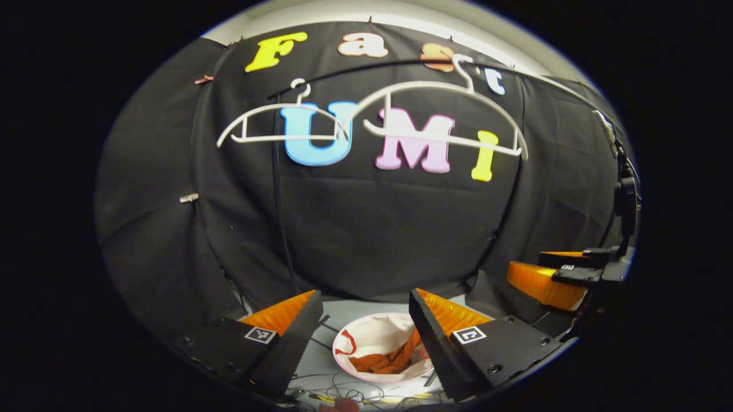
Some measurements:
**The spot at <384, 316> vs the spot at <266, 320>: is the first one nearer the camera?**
no

